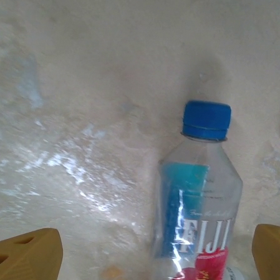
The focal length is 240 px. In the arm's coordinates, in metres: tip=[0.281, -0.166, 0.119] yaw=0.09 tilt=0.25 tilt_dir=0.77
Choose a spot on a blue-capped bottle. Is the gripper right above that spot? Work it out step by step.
Blue-capped bottle: at (196, 206)
Spot straight below the gripper: (128, 153)
Offset right in the image ≈ 0.036 m
Offset up in the image ≈ -0.017 m
Image right, in the arm's axes = (cos(yaw), sin(yaw)) = (cos(0.09), sin(0.09)) = (0.996, 0.090)
Image up, in the arm's axes = (-sin(yaw), cos(yaw)) = (-0.090, 0.996)
Move = offset right * image right + offset up * image up = 0.036 * (0.996, 0.090) + (-0.017) * (-0.090, 0.996) = (0.037, -0.014) m
Goal = tip + move = (0.281, -0.166) + (0.037, -0.014) = (0.318, -0.180) m
Distance to move = sqrt(0.037^2 + (-0.014)^2) = 0.040 m
Lined up (within 0.02 m)? 0.040 >= 0.02, so no
